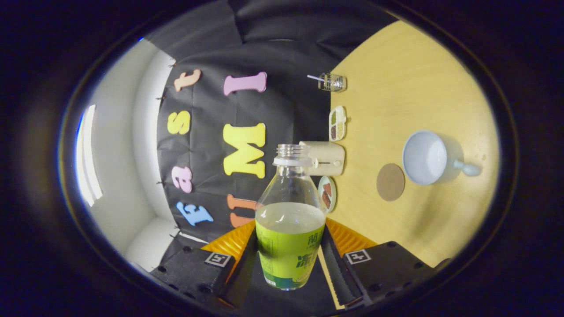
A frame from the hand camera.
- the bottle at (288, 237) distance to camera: 9.3 cm
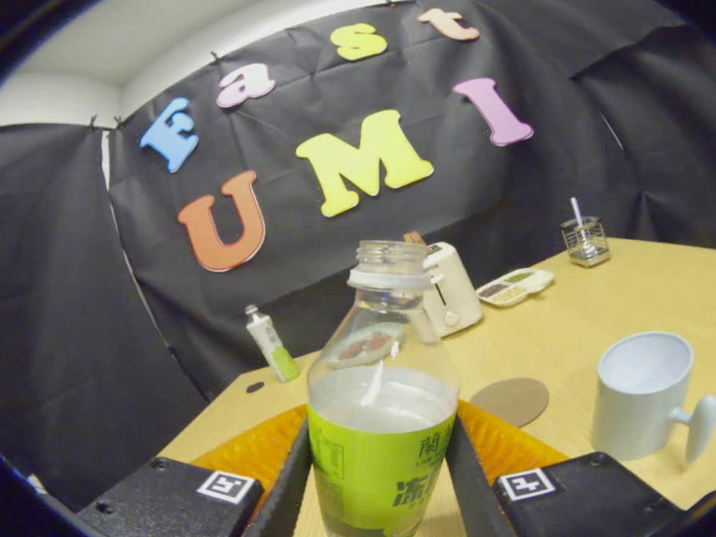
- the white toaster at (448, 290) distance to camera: 53.3 cm
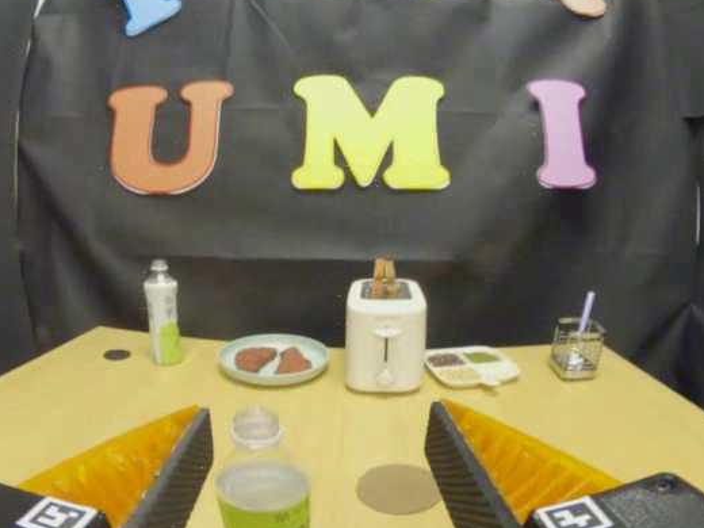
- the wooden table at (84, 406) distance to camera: 51.9 cm
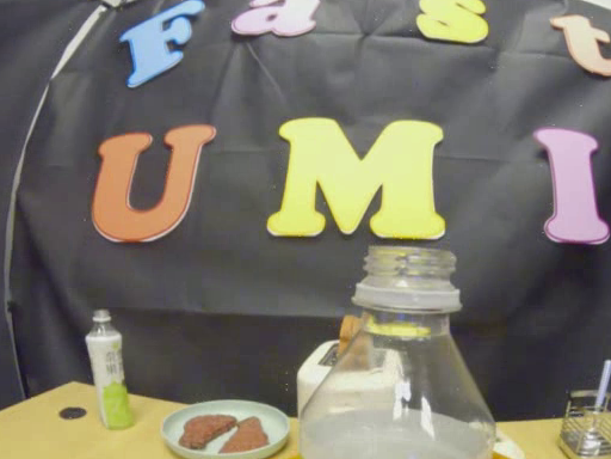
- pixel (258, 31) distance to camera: 90.3 cm
